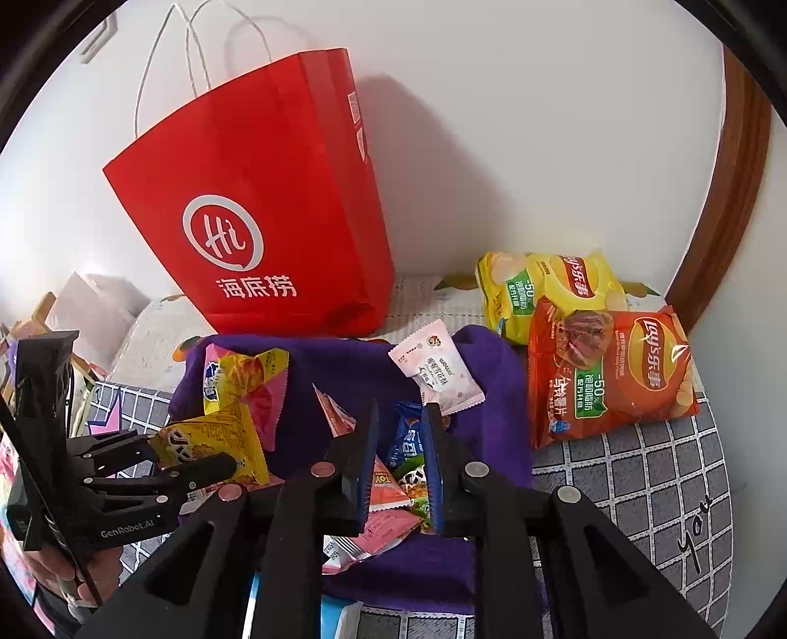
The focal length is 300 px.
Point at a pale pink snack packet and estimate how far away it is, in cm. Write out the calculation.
Pixel: (430, 358)
Endpoints: (413, 334), (457, 411)
Apparent span = √((457 - 413)² + (411 - 334)²) = 89 px
True span ≈ 7.5 cm
Distance = focal length × true span / apparent span = 300 × 7.5 / 89 = 25.3 cm
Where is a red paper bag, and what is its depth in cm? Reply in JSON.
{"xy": [250, 191], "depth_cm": 17.9}
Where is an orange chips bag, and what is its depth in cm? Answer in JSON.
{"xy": [602, 371], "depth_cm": 20.3}
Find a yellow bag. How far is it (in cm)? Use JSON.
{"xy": [512, 280], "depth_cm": 27.4}
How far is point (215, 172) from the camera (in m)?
0.163
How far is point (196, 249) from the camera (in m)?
0.227
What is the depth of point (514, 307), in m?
0.262
